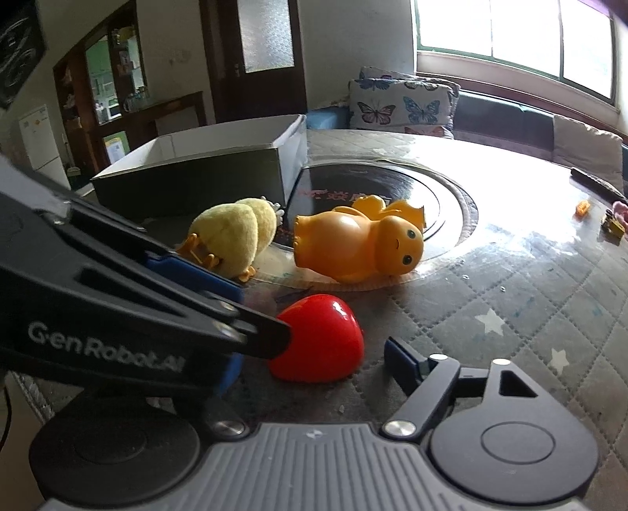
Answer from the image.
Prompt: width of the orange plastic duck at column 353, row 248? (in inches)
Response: 2.3 inches

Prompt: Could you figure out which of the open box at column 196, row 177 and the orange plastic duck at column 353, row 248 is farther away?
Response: the open box

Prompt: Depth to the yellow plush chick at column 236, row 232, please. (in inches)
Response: 7.4 inches

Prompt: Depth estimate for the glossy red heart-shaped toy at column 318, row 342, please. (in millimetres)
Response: 147 millimetres

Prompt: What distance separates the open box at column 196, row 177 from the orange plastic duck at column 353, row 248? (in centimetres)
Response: 20.2 centimetres

